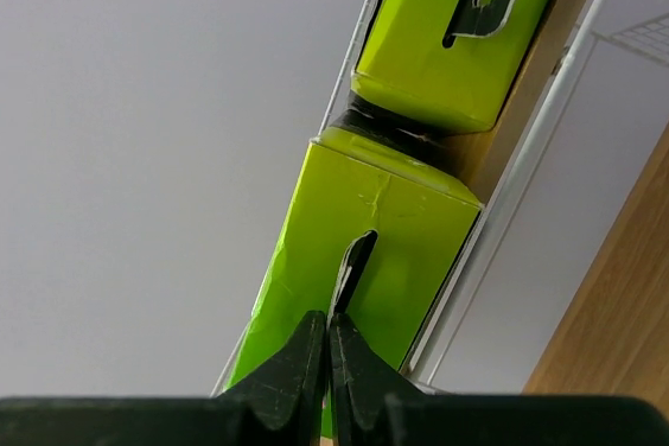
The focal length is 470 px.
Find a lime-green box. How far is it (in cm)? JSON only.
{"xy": [453, 87], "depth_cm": 16.0}
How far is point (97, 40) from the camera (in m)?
0.391
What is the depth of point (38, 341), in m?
0.468
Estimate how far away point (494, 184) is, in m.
0.164
